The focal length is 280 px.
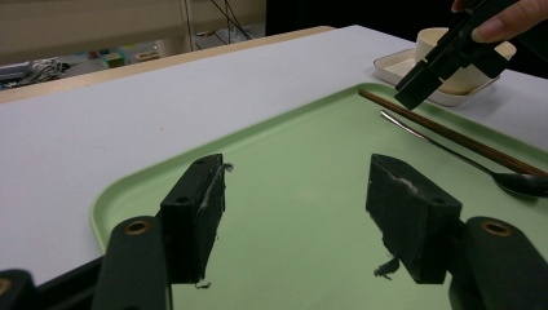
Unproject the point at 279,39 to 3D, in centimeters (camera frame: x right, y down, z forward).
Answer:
(1.3, -26.0, 62.9)

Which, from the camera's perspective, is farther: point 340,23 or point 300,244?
point 340,23

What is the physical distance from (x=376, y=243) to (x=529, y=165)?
0.200 metres

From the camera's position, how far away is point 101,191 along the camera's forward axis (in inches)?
8.53

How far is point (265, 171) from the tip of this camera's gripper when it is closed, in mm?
146

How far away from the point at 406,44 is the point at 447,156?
388mm

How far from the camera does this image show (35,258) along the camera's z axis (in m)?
0.186

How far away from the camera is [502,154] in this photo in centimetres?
28.9

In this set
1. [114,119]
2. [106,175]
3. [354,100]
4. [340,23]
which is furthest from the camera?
[340,23]

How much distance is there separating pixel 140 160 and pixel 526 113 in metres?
0.487

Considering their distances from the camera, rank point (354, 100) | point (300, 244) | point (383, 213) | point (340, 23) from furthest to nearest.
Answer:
1. point (340, 23)
2. point (354, 100)
3. point (300, 244)
4. point (383, 213)

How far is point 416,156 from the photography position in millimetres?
287

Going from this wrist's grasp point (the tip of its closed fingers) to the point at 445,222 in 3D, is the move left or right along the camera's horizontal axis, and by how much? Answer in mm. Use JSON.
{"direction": "right", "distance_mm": 33}

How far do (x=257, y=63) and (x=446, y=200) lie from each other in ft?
1.407

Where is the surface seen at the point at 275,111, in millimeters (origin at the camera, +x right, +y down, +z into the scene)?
(2, -54, 348)

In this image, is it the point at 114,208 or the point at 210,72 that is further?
the point at 210,72

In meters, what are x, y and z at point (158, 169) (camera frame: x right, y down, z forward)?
(-0.101, 0.013, 0.245)

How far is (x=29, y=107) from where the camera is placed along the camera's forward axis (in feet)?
1.073

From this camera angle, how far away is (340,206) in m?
0.231

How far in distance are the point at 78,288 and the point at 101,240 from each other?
14.4 centimetres

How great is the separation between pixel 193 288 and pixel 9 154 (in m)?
0.235

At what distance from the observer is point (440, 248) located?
0.071 m

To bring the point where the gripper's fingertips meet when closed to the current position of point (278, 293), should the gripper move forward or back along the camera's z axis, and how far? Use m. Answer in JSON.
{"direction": "forward", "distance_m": 0.061}

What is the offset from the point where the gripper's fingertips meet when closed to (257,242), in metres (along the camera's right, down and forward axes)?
(-0.021, 0.055, 0.088)

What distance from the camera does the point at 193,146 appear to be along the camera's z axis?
286mm

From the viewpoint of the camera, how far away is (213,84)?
1.298ft

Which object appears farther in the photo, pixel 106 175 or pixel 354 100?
pixel 354 100
